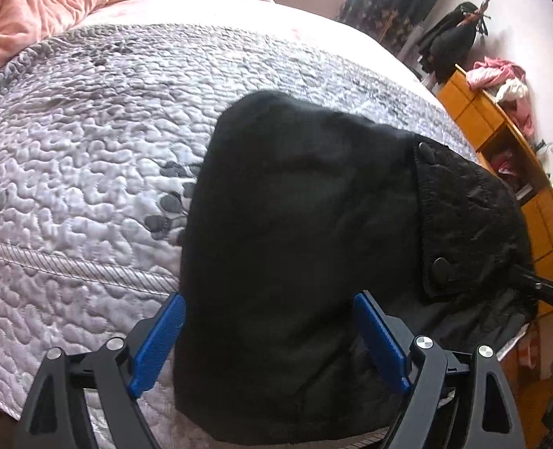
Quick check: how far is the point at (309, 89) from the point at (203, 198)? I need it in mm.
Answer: Close to 301 mm.
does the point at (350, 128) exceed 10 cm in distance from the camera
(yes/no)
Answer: Yes
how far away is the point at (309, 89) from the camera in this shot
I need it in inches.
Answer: About 14.1 in.
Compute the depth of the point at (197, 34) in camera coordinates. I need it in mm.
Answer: Its depth is about 385 mm.
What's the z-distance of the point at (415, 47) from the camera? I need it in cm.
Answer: It's about 211.4 cm away.
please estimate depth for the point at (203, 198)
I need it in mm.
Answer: Estimated at 168 mm.
